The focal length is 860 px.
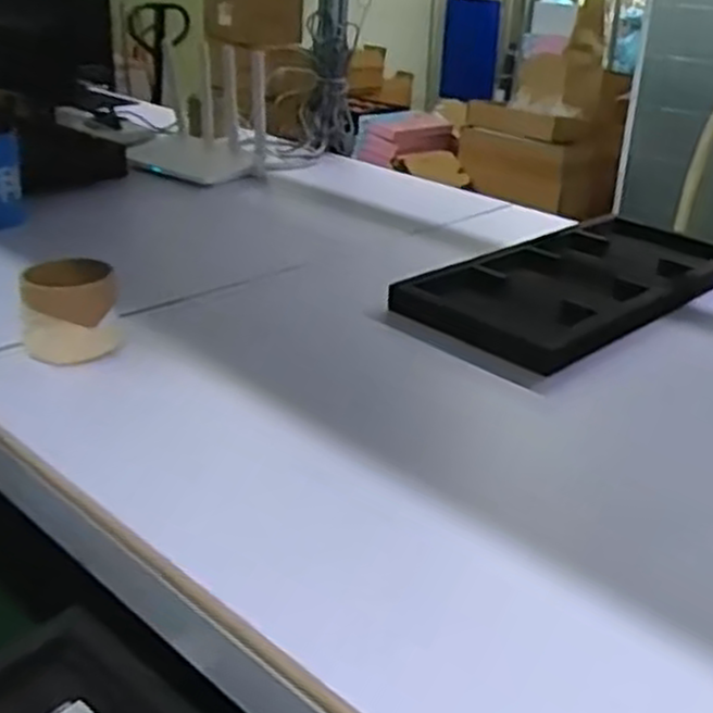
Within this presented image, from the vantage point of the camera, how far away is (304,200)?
4.455ft

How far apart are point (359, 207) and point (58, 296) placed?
642 millimetres

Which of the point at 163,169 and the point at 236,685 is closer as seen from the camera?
the point at 236,685

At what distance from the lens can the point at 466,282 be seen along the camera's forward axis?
3.284 feet

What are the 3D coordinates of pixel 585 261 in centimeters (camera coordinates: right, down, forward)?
(28.9, -12.2, 105.9)

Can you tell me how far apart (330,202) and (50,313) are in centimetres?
64.1

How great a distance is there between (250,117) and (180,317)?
2.939 feet

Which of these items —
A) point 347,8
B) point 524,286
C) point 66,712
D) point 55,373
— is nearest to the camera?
point 66,712

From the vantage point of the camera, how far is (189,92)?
65.29 inches

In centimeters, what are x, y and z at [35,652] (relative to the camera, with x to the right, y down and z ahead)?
(-23.3, 21.4, 66.8)

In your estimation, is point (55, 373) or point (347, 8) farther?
point (347, 8)

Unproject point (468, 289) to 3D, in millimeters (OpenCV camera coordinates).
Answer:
(131, -79, 983)

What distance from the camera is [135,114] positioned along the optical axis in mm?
1853

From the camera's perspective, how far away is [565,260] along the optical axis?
1063 millimetres

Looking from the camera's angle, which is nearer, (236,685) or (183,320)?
(236,685)

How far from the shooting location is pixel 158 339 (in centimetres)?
87.5

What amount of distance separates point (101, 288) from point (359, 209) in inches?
23.49

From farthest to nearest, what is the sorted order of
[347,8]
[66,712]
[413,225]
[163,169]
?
1. [347,8]
2. [163,169]
3. [413,225]
4. [66,712]

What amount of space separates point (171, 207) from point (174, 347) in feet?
1.652

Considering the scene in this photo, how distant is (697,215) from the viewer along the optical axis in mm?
2737

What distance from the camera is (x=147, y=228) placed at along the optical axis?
1257mm

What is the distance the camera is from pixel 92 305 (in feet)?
2.661

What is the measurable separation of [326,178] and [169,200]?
0.840 ft
